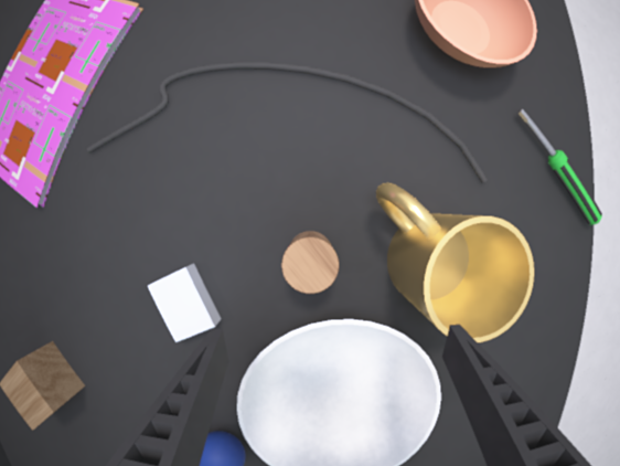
For this image, determine the depth of the block at (184, 303). A rough figure will do.

Maybe 9 in.

Let me know the depth of the screwdriver at (567, 176). A rough figure will do.

About 9 in from the camera.

How far into the scene is the ball at (222, 455), counting from the camera? A rough figure will do.

9 in from the camera.

The block at (184, 303) and the bowl at (339, 402): distance? A rough figure will do.

roughly 6 in

How far back from the lens is the mug at (463, 271)? A rough figure will do.

It's 9 in away.

The cylinder at (310, 263) or the bowl at (339, 402): which one is farther away from the camera?

It's the bowl.

